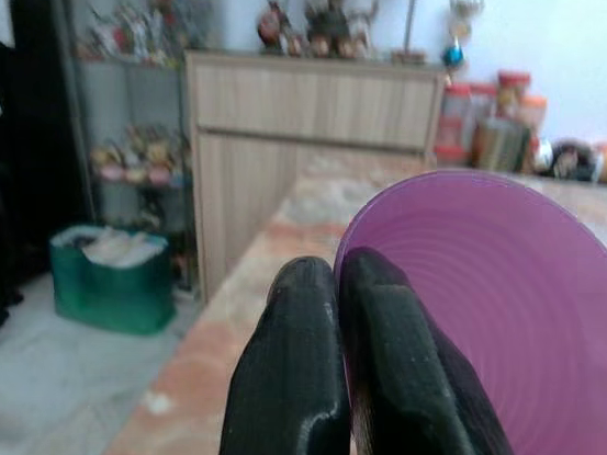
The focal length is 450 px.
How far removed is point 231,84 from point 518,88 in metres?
0.890

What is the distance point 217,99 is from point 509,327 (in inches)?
40.02

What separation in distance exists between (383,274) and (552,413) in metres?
0.064

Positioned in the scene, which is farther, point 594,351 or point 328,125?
point 328,125

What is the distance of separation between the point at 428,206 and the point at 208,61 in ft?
3.286

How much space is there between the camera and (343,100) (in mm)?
990

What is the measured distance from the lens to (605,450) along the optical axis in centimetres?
9.1

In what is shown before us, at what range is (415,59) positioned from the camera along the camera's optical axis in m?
1.082

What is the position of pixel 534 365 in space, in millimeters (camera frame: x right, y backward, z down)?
(62, -119, 37)

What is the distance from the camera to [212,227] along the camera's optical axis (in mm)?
1198

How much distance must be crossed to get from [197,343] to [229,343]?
26 mm

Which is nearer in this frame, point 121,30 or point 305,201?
point 305,201

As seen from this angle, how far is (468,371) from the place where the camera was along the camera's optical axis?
63mm

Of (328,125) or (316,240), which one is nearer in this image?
(316,240)

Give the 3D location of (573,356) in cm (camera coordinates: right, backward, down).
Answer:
(6.8, -11.1, 3.3)

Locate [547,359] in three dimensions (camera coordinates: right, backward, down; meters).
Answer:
(0.064, -0.117, 0.035)

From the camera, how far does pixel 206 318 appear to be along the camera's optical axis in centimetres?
38.0

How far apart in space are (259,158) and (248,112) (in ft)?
0.366

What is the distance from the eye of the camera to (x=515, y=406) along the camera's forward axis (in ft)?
0.383

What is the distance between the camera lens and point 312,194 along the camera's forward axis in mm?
685

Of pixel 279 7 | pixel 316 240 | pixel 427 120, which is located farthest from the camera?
pixel 279 7

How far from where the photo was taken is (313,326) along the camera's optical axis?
0.067 metres

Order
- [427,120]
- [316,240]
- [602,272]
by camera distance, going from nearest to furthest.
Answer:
1. [602,272]
2. [316,240]
3. [427,120]
